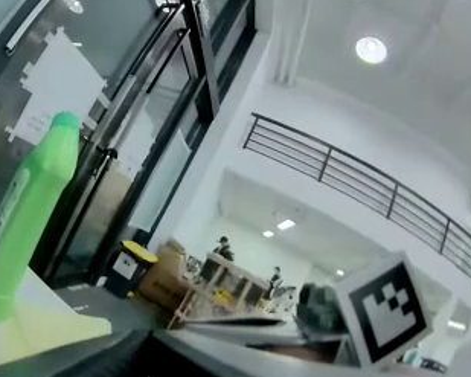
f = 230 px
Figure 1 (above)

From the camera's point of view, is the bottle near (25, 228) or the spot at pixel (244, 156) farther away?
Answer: The spot at pixel (244, 156)
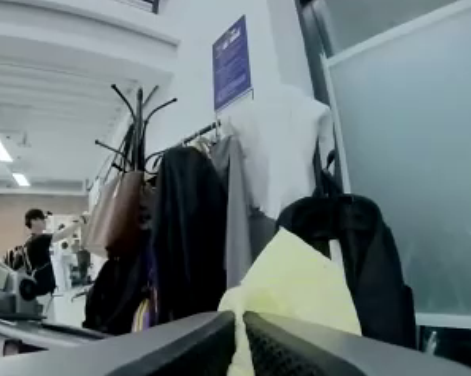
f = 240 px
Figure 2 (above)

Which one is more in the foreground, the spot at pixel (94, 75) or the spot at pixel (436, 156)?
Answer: The spot at pixel (436, 156)
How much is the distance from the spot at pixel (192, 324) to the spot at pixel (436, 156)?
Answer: Approx. 1.04 m
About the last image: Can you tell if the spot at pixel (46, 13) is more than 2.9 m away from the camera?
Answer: No
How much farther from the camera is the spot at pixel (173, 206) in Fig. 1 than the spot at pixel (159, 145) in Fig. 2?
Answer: 1.14 m
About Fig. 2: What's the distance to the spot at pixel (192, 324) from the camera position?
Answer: Approx. 0.09 m
